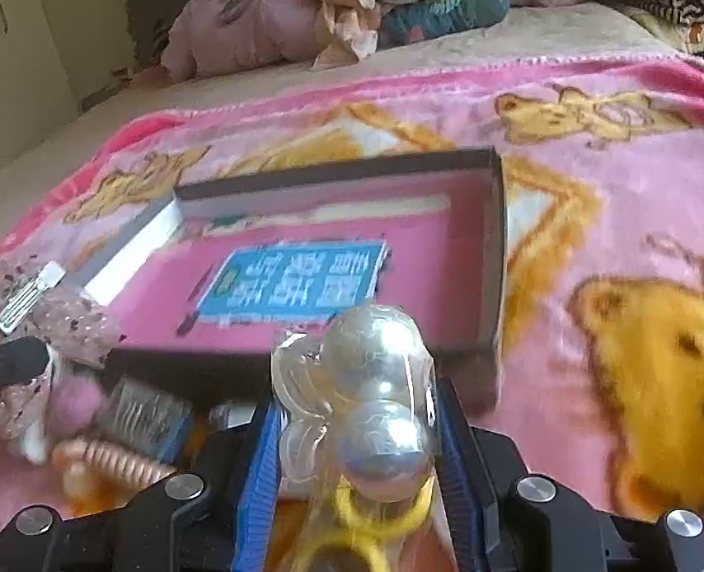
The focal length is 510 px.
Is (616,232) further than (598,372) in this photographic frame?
Yes

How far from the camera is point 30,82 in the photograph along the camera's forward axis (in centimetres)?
231.3

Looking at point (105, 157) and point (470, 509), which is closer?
point (470, 509)

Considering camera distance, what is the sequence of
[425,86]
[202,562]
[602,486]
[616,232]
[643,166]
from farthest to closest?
[425,86] > [643,166] > [616,232] > [602,486] > [202,562]

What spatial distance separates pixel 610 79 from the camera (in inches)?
21.82

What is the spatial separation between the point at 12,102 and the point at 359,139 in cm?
265.2

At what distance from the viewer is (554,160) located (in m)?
0.405

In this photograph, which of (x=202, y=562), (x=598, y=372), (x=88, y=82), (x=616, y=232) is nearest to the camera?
(x=202, y=562)

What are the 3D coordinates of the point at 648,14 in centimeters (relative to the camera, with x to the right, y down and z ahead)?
(88.2, -79.9, 115.4)

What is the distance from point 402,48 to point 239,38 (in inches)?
20.58

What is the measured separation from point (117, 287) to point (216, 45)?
1.284 m

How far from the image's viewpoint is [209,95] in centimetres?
120.0

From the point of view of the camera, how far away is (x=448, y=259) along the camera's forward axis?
320mm

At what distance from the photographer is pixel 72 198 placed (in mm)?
675

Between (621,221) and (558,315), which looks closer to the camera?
(558,315)

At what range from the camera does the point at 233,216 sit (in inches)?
17.89

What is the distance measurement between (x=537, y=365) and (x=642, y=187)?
8.06 inches

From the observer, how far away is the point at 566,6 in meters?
1.274

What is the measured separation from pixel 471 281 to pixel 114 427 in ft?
0.712

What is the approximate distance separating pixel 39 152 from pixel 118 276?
1273 mm

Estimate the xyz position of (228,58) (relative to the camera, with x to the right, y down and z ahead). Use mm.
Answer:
(-374, -680, 1385)

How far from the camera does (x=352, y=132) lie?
58.5 cm

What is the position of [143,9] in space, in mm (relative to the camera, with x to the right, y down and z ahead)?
(-1024, -1330, 2041)
